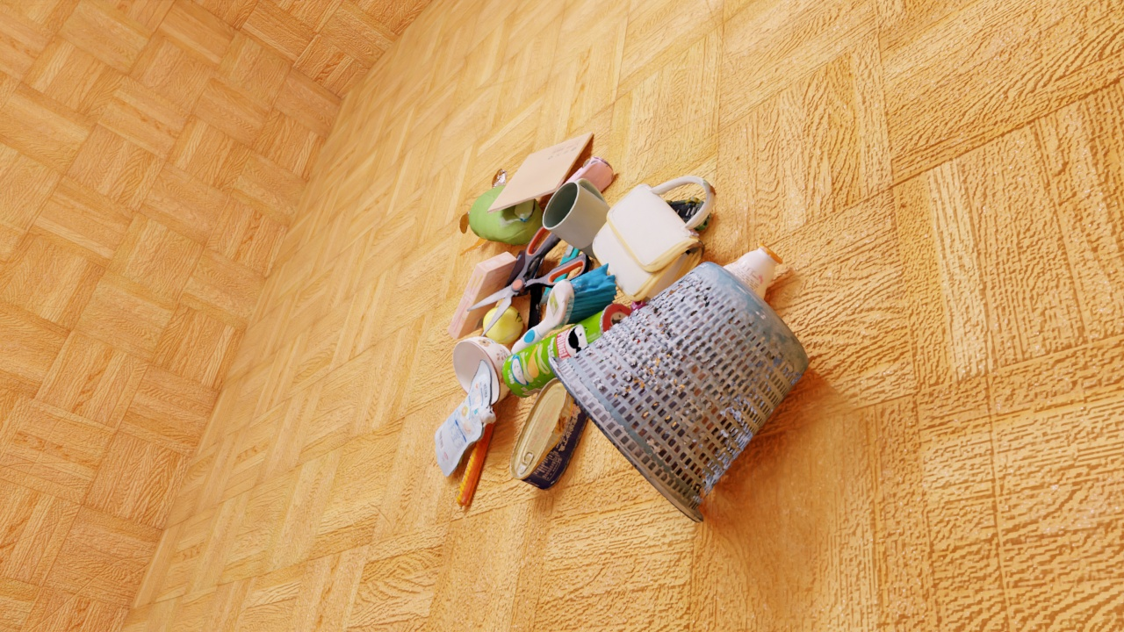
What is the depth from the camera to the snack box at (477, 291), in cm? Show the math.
Edges: (500, 253), (461, 337)
Real size across the line of sight ≈ 15.9 cm
Apparent size = √((500 - 461)² + (337 - 253)²) = 93 px
Focal length ≈ 810 px
Distance = focal length × real size / apparent size = 810 × 15.9 / 93 = 138.5 cm
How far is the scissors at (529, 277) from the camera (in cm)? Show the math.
Edges: (561, 240), (482, 328)
Real size across the line of sight ≈ 19.2 cm
Apparent size = √((561 - 482)² + (328 - 240)²) = 118 px
Distance = focal length × real size / apparent size = 810 × 19.2 / 118 = 131.8 cm
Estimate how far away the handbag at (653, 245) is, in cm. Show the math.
Edges: (607, 270), (713, 188)
Real size across the line of sight ≈ 17.6 cm
Apparent size = √((713 - 607)² + (270 - 188)²) = 134 px
Distance = focal length × real size / apparent size = 810 × 17.6 / 134 = 106.4 cm
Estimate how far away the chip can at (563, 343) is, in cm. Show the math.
Edges: (511, 392), (619, 303)
Real size across the line of sight ≈ 19.3 cm
Apparent size = √((619 - 511)² + (392 - 303)²) = 140 px
Distance = focal length × real size / apparent size = 810 × 19.3 / 140 = 111.7 cm
